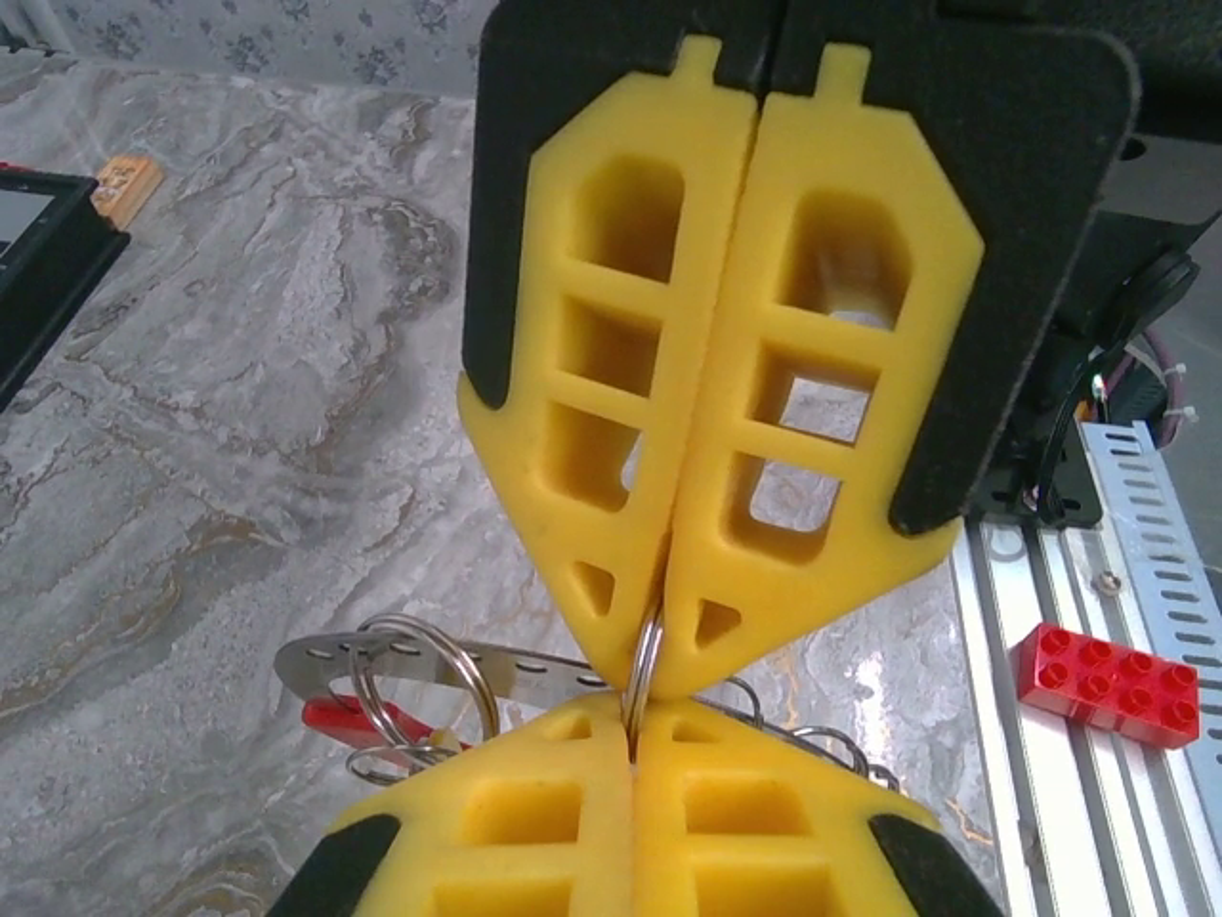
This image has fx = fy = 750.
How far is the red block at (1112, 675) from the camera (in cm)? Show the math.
Real size ≈ 3.6 cm
Opposite edges: (1098, 727), (1121, 646)
Size in pixels = sqrt((1121 - 1098)^2 + (727 - 646)^2) = 84 px
Depth = focal length * real size / size in pixels = 750 * 3.6 / 84 = 32.1 cm
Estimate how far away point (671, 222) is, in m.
0.072
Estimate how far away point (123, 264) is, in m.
0.459
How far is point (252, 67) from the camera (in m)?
0.667
